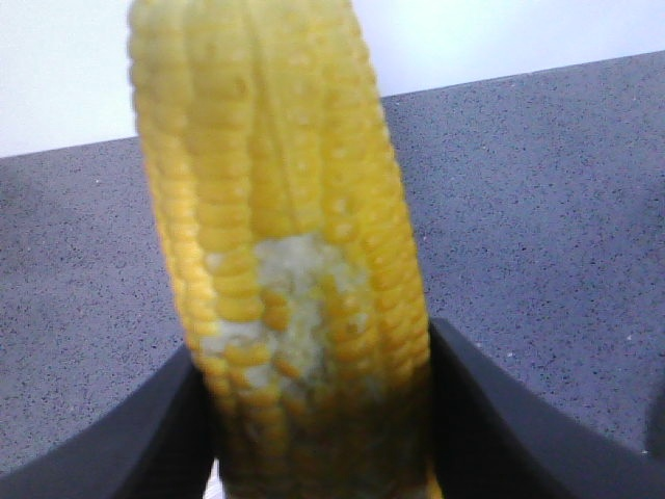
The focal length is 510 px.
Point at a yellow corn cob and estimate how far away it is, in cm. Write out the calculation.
Location: (283, 215)
Opposite edges: (169, 271), (409, 223)
Apparent size = √((409 − 169)² + (271 − 223)²) = 245 px
Real size ≈ 4.4 cm
Distance from the camera = focal length × real size / apparent size = 510 × 4.4 / 245 = 9.2 cm
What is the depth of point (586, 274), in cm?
41.3
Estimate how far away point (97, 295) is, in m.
0.472
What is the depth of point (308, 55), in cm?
8.0
